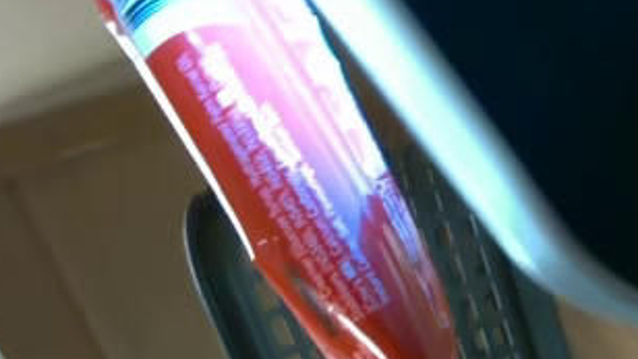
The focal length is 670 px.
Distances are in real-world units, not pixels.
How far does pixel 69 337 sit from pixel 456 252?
0.67 meters

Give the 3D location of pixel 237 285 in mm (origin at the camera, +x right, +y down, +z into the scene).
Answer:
(-63, 85, 559)

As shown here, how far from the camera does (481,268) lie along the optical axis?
565mm

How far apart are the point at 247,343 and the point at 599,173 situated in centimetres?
53.5

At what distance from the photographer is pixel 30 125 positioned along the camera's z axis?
94.5cm

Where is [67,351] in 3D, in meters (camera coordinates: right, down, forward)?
(-0.350, 0.245, 1.024)

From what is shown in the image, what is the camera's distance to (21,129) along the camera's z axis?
948 mm

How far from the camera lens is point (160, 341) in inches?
39.93

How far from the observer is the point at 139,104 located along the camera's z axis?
923 mm

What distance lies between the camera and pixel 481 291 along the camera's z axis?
56.9 cm

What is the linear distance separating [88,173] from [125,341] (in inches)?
9.77

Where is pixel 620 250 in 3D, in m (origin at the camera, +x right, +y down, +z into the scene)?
(0.026, 0.006, 0.055)

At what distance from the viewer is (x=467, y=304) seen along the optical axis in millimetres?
572

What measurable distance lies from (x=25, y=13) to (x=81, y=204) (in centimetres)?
46.1

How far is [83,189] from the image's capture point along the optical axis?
964 mm

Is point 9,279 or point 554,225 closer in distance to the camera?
point 554,225

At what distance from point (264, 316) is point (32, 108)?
0.51 meters

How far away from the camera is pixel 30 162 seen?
0.96 metres

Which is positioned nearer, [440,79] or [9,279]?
[440,79]
